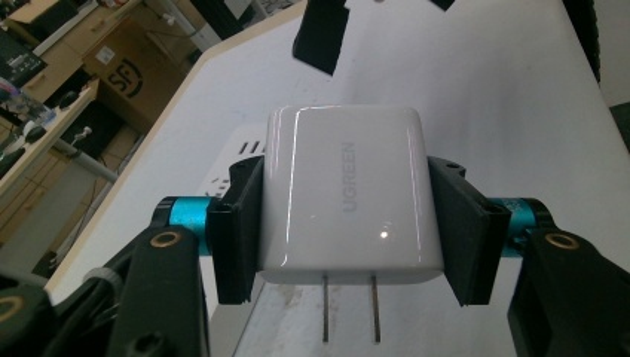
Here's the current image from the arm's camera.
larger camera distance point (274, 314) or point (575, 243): Point (274, 314)
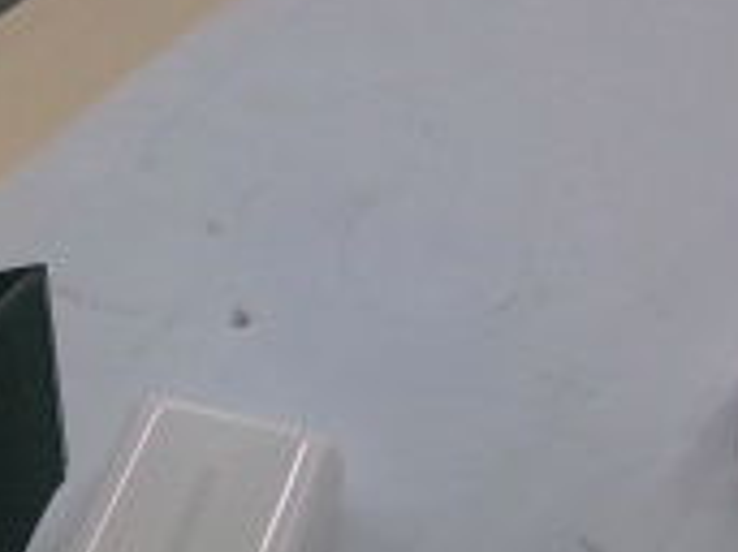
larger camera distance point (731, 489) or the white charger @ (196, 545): Point (731, 489)
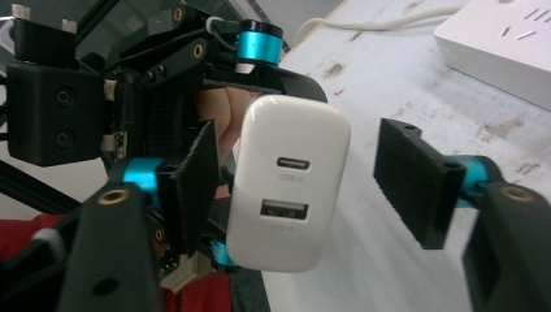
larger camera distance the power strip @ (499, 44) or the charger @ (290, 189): The power strip
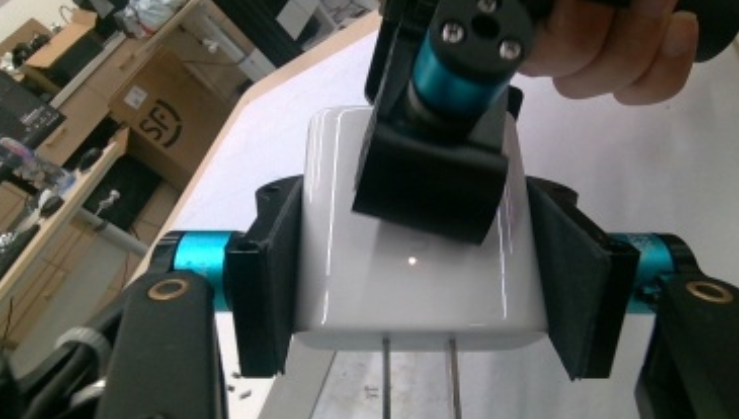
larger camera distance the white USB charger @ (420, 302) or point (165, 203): Point (165, 203)
